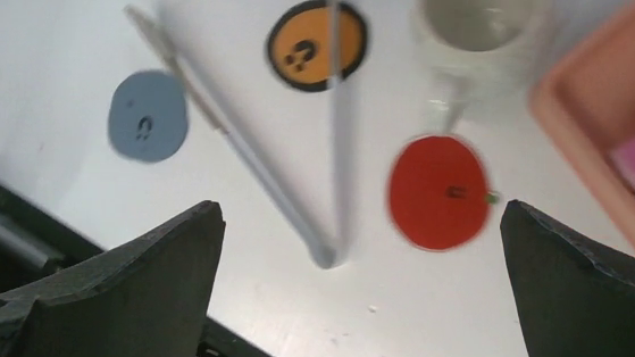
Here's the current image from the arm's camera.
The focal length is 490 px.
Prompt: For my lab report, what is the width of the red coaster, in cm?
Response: roughly 7.6 centimetres

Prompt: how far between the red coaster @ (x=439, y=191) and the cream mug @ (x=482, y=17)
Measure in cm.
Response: roughly 12.9 centimetres

